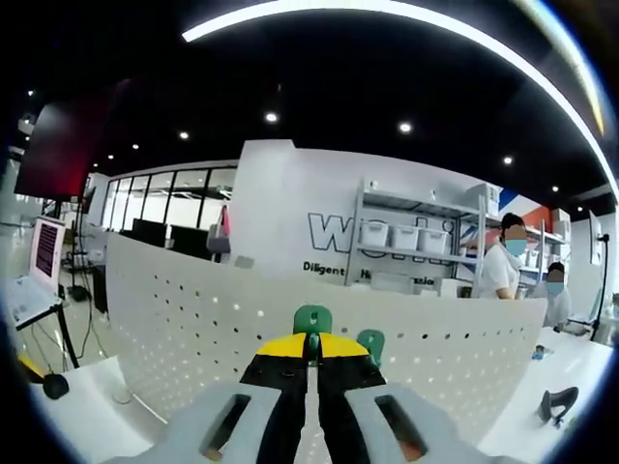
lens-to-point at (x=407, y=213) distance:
2.47 m
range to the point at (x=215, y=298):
0.18 m
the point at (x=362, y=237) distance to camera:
2.01 m
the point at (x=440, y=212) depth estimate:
2.18 m
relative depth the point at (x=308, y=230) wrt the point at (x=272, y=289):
2.45 m
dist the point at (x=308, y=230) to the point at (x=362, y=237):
0.83 m
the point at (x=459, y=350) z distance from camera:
0.14 m
